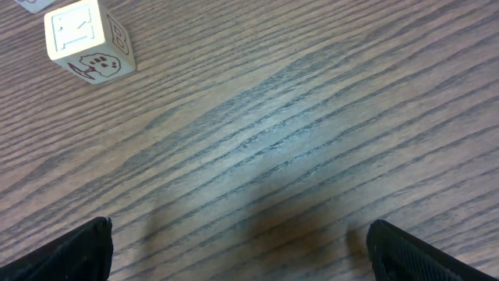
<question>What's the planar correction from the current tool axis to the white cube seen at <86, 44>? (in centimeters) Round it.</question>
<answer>left by 8 cm, up by 6 cm</answer>
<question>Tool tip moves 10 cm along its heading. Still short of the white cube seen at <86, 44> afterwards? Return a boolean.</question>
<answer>false</answer>
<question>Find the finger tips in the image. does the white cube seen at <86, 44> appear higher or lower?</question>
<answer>higher</answer>
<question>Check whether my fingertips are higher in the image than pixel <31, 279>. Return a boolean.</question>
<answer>true</answer>
